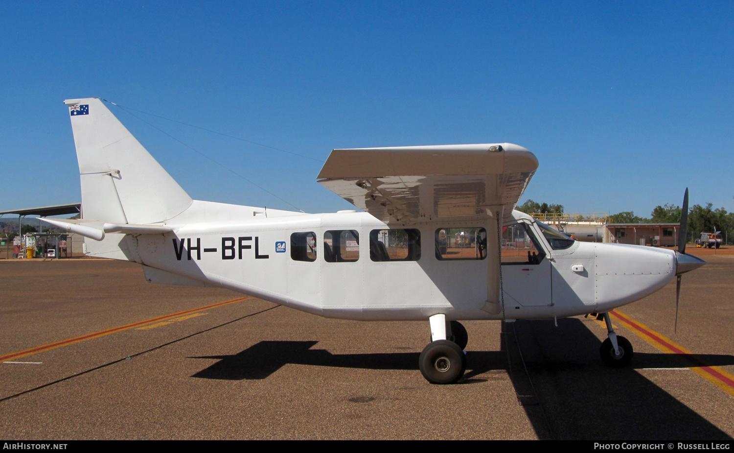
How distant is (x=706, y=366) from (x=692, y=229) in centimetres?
7767

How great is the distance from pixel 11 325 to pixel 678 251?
44.7 feet

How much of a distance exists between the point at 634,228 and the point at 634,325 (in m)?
41.1

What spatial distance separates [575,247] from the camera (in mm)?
6781

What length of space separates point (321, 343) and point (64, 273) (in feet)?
84.8

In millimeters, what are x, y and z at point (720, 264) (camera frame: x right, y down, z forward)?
(20123, 2175, 26703)

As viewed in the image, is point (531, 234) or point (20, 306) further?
point (20, 306)

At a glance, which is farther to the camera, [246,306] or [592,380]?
[246,306]

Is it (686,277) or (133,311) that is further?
(686,277)

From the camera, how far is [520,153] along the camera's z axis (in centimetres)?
385

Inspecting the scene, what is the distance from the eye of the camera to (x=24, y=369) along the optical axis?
7051 mm

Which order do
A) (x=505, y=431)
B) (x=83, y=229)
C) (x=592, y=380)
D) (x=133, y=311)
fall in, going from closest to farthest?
(x=505, y=431)
(x=592, y=380)
(x=83, y=229)
(x=133, y=311)

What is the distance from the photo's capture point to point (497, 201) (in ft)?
18.7

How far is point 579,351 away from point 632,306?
20.5ft

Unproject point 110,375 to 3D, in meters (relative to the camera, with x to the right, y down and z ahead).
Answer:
(-3.66, 2.12, 6.68)

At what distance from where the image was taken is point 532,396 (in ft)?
17.8

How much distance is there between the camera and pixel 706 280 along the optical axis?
60.5ft

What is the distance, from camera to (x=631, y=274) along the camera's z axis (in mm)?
6625

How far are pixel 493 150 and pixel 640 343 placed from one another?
20.7 ft

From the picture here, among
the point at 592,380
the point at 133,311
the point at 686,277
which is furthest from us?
the point at 686,277

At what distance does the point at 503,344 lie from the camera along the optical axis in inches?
332

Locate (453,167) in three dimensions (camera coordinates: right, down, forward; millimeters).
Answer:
(754, -510, 4066)

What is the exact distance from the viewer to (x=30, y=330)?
10.3 metres
